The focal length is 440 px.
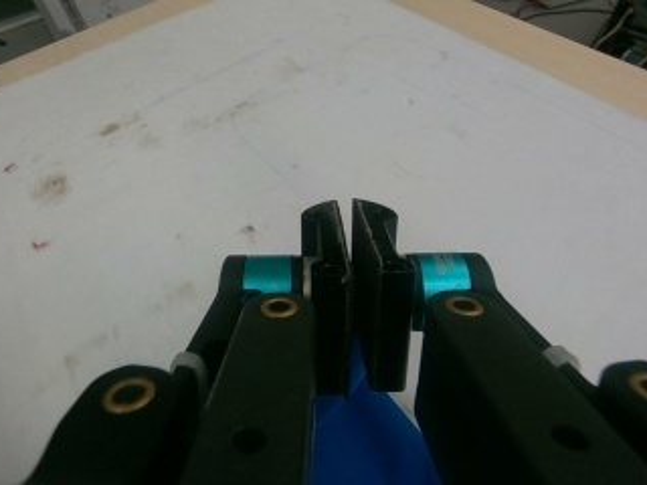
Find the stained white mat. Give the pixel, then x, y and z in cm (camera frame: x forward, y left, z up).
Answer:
(124, 152), at (32.0, 14.9, 6.7)

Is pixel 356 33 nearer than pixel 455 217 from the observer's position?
No

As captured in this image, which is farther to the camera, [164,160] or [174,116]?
[174,116]

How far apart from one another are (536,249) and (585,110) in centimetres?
12.9

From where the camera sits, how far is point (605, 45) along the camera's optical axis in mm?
1296

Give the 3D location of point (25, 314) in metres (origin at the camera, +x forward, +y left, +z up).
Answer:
(0.240, 0.170, -0.041)

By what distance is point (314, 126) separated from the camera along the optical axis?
31.8 centimetres

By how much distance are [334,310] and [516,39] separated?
1.190 feet

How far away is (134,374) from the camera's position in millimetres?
60

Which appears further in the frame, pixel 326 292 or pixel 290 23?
pixel 290 23

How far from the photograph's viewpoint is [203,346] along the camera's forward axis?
2.87 inches

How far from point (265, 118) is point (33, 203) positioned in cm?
17.6

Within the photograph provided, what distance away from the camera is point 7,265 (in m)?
0.263

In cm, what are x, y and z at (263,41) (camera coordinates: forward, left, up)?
(39.9, 5.5, 18.4)

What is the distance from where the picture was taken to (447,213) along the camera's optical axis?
25.8 cm

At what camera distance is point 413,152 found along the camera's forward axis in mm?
291

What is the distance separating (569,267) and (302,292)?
19.2 cm

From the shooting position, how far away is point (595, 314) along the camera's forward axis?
0.700 feet
